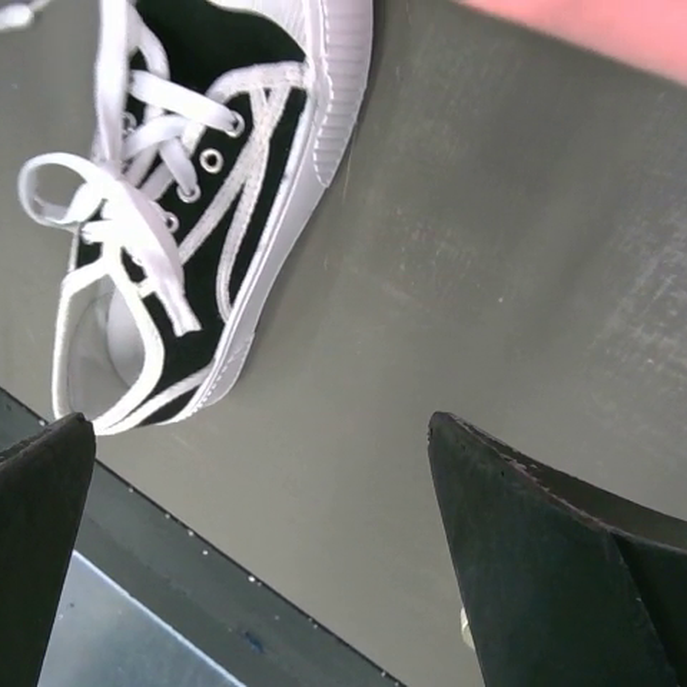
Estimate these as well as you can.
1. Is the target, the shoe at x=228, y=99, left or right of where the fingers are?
Left.
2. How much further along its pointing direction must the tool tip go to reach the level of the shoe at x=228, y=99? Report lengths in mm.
119 mm.
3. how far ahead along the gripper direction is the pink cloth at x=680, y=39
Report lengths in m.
0.09 m.
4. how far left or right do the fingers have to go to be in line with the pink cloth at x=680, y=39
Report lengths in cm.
Right by 12 cm.
